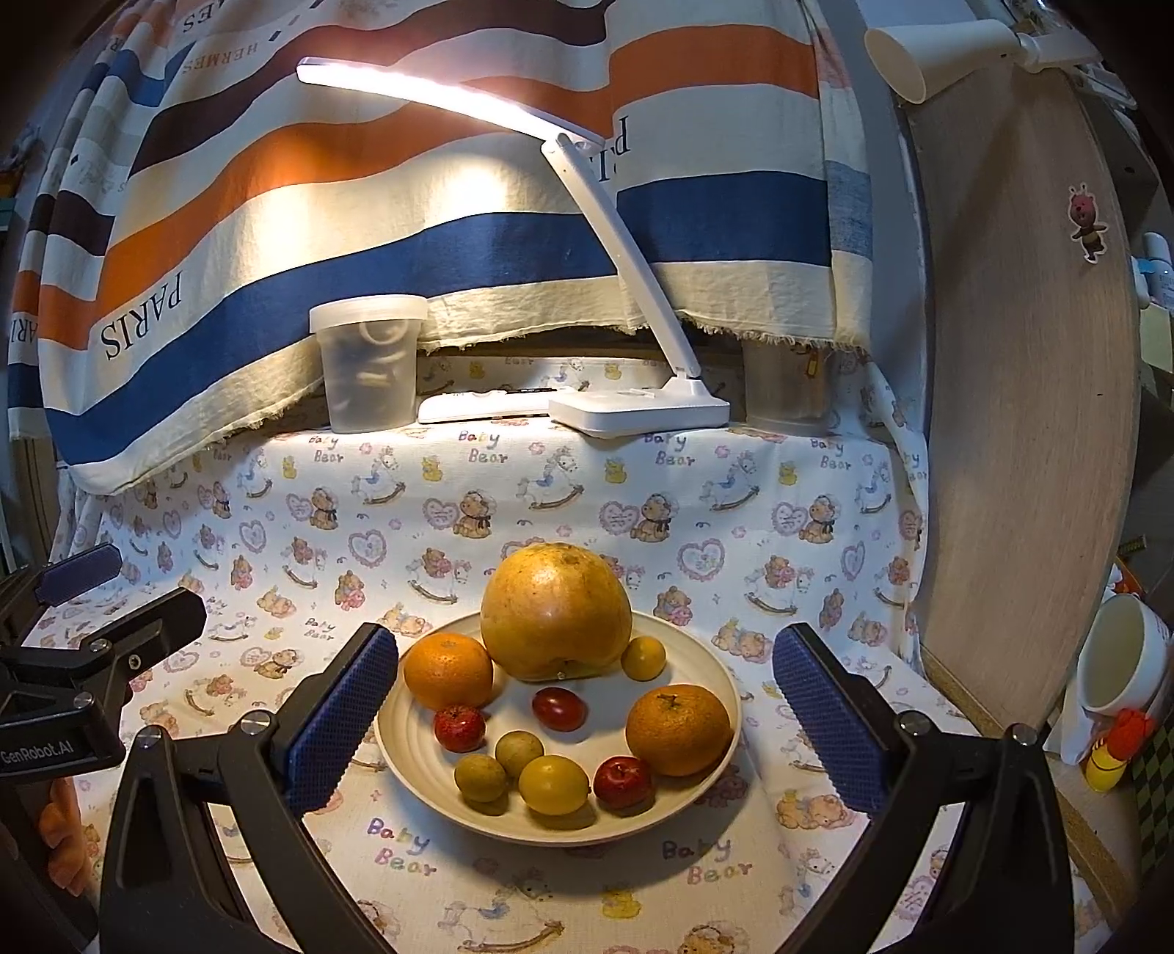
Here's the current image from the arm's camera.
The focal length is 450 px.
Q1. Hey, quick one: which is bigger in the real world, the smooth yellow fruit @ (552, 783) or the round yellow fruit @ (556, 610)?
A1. The round yellow fruit

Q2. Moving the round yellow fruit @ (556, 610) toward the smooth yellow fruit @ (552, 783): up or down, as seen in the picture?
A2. Down

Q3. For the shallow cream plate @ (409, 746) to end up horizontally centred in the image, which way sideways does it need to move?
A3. Right

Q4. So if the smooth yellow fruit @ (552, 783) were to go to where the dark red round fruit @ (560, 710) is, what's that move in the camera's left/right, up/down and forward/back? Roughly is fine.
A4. Right by 0 cm, up by 1 cm, forward by 6 cm

